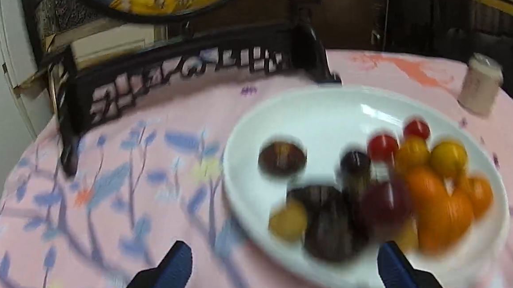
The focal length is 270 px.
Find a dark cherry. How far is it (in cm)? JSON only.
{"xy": [279, 159], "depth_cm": 22.3}
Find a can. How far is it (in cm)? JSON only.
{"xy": [484, 75], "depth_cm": 31.7}
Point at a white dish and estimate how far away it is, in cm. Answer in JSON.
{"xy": [329, 119], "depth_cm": 29.7}
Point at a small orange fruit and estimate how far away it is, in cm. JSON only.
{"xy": [477, 187], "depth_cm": 17.9}
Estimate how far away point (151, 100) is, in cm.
35.3
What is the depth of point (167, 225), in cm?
20.0
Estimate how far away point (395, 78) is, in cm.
43.2
